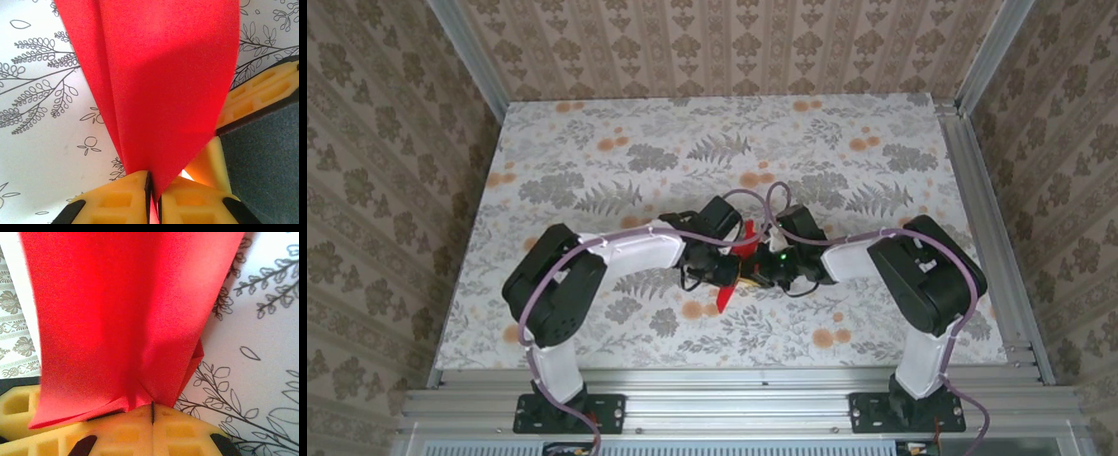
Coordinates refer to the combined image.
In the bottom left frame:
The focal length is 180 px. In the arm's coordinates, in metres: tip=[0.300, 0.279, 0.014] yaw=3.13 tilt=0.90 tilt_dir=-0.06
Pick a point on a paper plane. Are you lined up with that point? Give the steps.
Paper plane: at (121, 311)
Spot straight below the gripper: (157, 410)
Gap right in the picture ≈ 0.004 m
Gap up in the picture ≈ 0.055 m
Picture right, in the arm's axes = (cos(yaw), sin(yaw)) = (cos(3.13), sin(3.13)) = (-1.000, 0.012)
Picture up, in the arm's axes = (-sin(yaw), cos(yaw)) = (-0.012, -1.000)
Move = gap right × picture right + gap up × picture up = 0.004 × (-1.000, 0.012) + 0.055 × (-0.012, -1.000) = (-0.005, -0.055) m
Target = tip + move = (0.300, 0.279) + (-0.005, -0.055) = (0.295, 0.224) m
Distance to move = √((-0.005)² + (-0.055)²) = 0.055 m
Lined up (within 0.02 m)? 0.055 ≥ 0.02, so no
